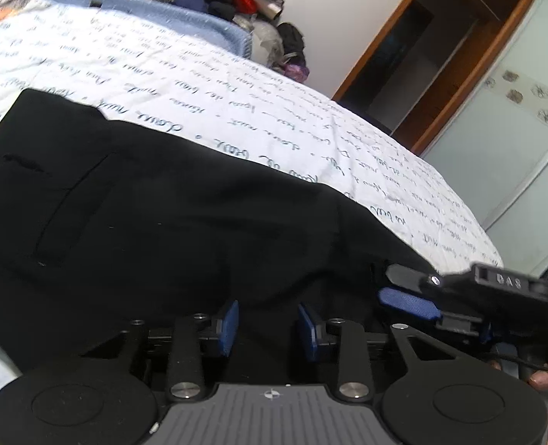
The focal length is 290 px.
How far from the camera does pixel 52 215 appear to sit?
0.121m

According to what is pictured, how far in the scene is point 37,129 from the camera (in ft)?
0.447

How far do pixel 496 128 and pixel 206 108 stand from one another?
1316mm

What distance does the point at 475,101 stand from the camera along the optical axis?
45.27 inches

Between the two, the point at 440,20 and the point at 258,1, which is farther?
the point at 440,20

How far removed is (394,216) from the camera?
0.375 metres

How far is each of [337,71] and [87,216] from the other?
2.542 metres

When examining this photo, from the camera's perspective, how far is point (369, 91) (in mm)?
3224

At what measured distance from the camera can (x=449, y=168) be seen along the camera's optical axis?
1230 millimetres

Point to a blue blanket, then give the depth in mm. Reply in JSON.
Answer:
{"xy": [182, 15], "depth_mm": 823}

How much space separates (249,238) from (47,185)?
0.450ft

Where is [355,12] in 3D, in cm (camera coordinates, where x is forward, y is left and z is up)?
(182.1, -67.1, 174.8)

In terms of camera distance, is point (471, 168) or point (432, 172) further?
point (471, 168)

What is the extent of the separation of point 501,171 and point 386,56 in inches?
108.47

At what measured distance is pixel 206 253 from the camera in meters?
0.169

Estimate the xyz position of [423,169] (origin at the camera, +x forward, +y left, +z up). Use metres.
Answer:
(0.707, -0.414, 0.152)

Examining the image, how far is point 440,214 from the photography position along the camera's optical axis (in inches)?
20.00

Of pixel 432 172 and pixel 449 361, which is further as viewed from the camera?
pixel 432 172
